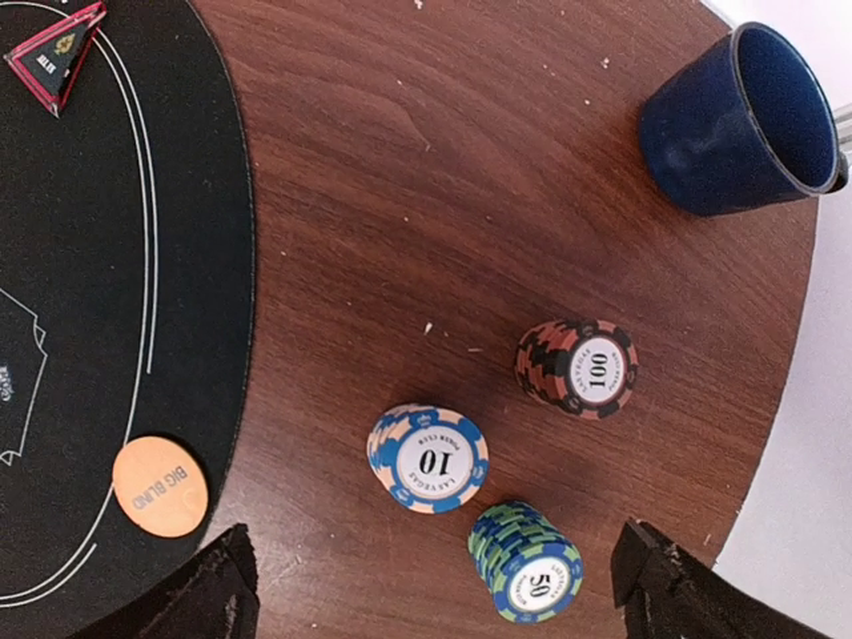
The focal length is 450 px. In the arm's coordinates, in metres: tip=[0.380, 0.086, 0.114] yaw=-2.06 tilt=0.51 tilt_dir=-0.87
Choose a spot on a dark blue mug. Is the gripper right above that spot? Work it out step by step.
Dark blue mug: pixel (738, 133)
Where the gripper would land: (403, 479)
Error right in the picture ≈ 0.139 m
Error up in the picture ≈ 0.133 m
Picture right, in the arm's axes = (cos(yaw), sin(yaw)) = (cos(-2.06), sin(-2.06)) = (-0.470, -0.883)
Picture up, in the arm's axes = (-sin(yaw), cos(yaw)) = (0.883, -0.470)
Move = error right × picture right + error up × picture up = 0.139 × (-0.470, -0.883) + 0.133 × (0.883, -0.470) = (0.052, -0.185) m
New position = tip + move = (0.380, 0.086) + (0.052, -0.185) = (0.432, -0.099) m
Distance to move = √(0.052² + (-0.185)²) = 0.192 m
Lined up (within 0.02 m)? 0.192 ≥ 0.02, so no
